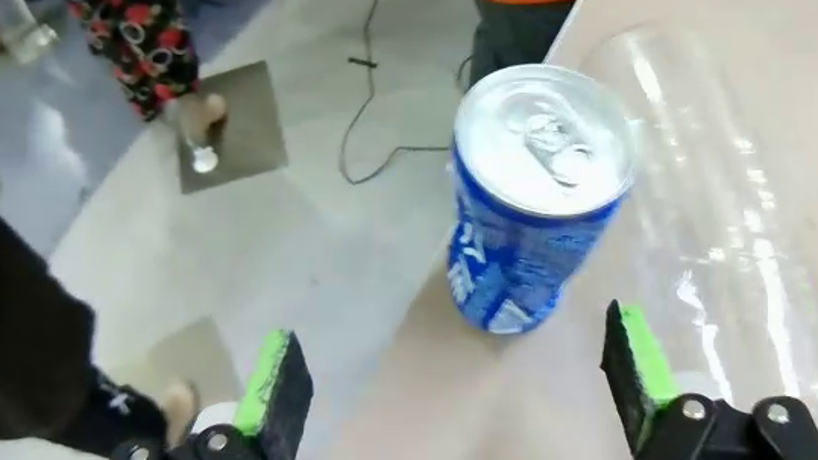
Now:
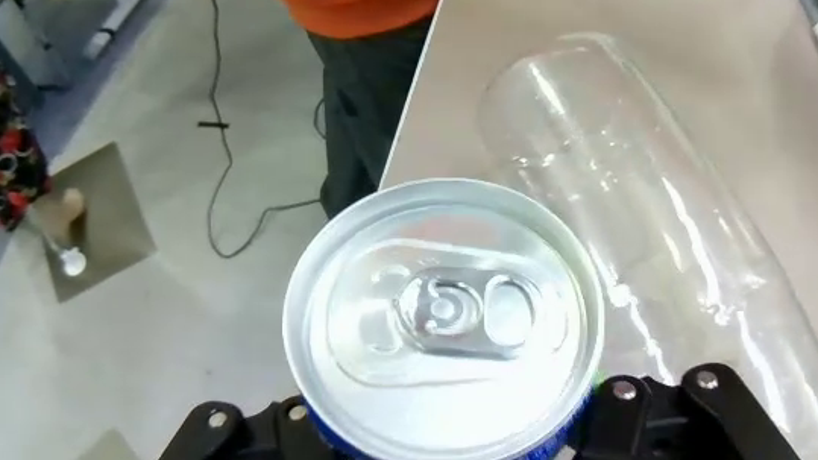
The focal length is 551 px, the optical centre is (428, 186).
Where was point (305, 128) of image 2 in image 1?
[448, 80]
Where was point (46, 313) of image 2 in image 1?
[167, 201]
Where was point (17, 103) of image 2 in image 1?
[181, 7]
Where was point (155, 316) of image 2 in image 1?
[273, 223]
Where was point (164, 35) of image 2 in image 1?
out of view
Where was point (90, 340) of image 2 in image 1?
[205, 233]
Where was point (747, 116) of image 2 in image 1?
out of view
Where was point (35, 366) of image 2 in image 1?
[146, 247]
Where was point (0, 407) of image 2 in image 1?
[102, 278]
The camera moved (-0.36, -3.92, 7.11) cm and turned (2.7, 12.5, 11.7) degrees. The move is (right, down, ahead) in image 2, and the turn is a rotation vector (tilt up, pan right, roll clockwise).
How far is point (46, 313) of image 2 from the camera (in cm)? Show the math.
Match in image 1: (167, 201)
Lens distortion: too large to triangulate
Depth: about 102.6 cm
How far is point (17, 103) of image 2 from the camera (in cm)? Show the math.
Match in image 1: (181, 7)
Lens distortion: too large to triangulate
Depth: about 85.0 cm
